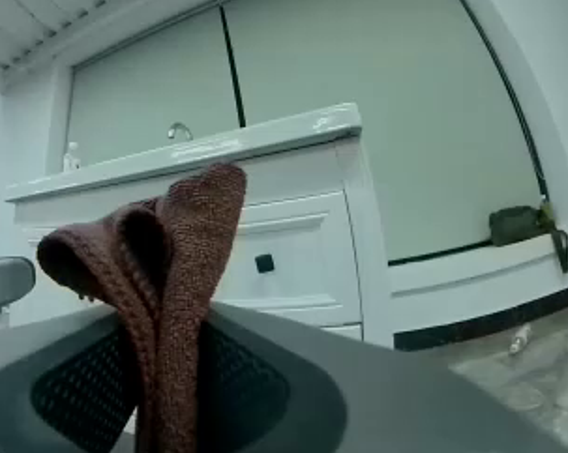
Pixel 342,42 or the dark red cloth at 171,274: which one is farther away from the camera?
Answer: pixel 342,42
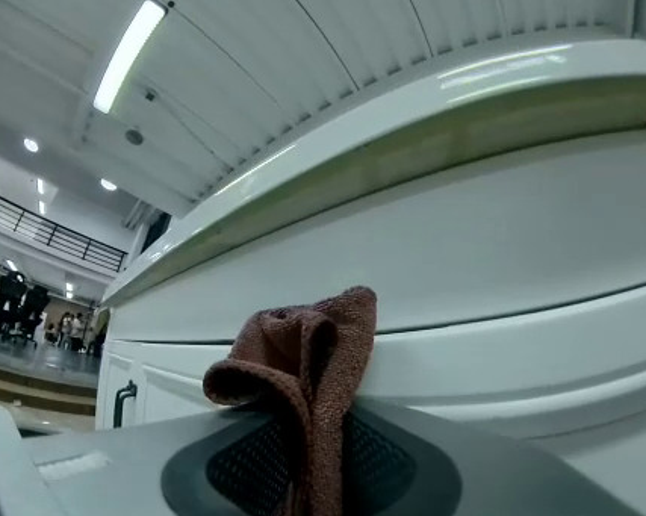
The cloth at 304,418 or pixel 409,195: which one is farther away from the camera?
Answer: pixel 409,195
